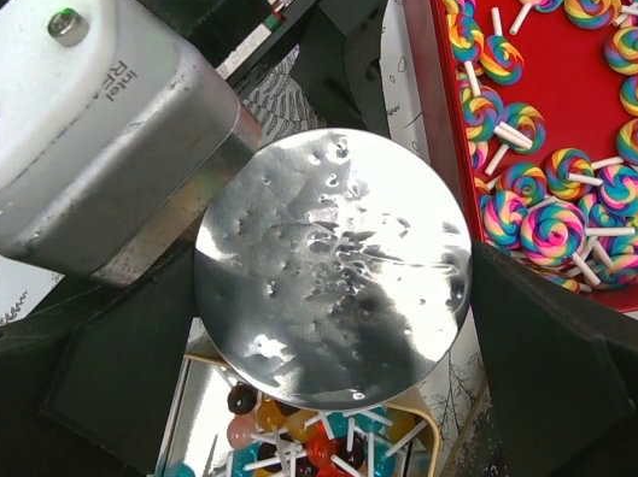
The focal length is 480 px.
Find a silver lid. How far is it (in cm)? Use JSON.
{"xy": [332, 265], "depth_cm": 13.8}
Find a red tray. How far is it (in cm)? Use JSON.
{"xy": [568, 82], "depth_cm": 24.1}
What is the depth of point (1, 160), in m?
0.06
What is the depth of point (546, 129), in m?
0.24
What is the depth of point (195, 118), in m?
0.07
